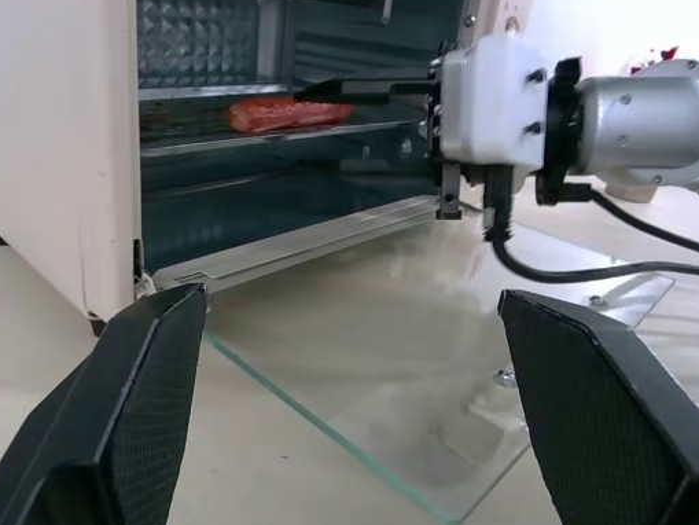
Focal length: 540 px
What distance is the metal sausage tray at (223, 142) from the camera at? 341 millimetres.
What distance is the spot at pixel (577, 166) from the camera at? 272 millimetres.
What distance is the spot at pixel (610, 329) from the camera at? 78 millimetres.
